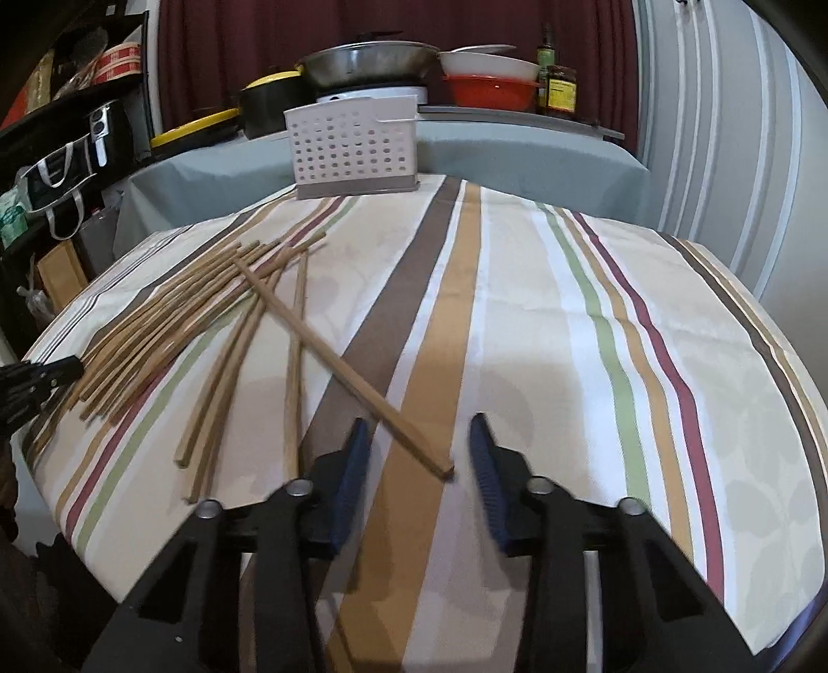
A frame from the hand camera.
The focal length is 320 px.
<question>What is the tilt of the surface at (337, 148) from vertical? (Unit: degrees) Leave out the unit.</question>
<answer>0</answer>
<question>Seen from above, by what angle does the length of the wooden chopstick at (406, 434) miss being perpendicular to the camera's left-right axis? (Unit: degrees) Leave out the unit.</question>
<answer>45</answer>
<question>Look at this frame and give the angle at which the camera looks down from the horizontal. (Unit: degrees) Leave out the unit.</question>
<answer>40</answer>
